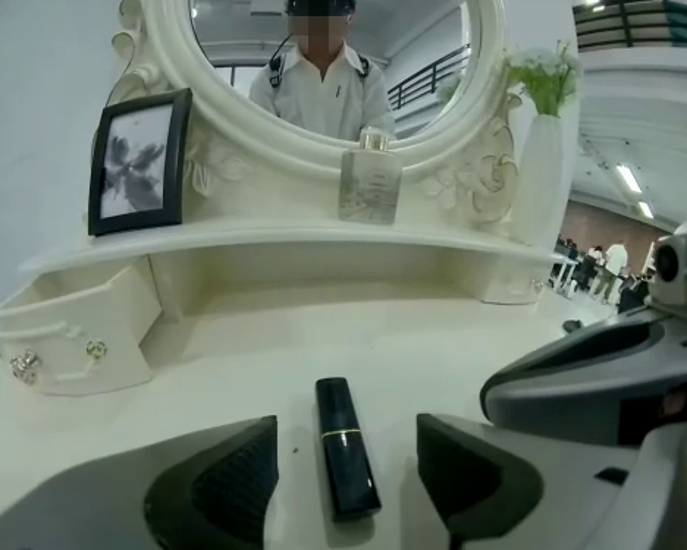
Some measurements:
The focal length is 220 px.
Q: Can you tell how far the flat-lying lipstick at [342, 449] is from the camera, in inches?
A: 3
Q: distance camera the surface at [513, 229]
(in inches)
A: 13
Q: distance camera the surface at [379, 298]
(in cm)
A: 28
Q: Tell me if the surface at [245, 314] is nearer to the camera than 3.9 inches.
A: No.
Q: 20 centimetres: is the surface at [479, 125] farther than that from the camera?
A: Yes.
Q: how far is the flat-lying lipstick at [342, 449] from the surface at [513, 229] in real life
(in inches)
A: 16
